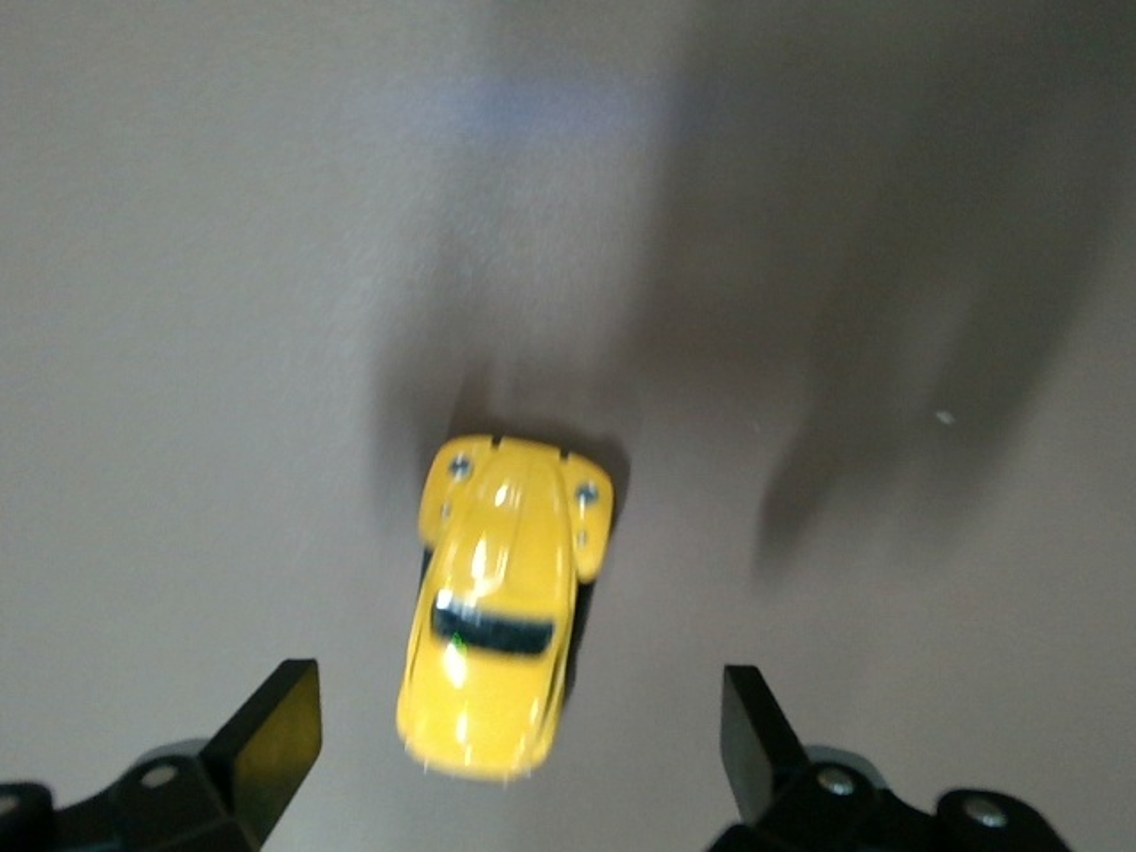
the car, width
3.8 cm
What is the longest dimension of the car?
8.4 cm
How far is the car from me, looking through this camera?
15.8 cm
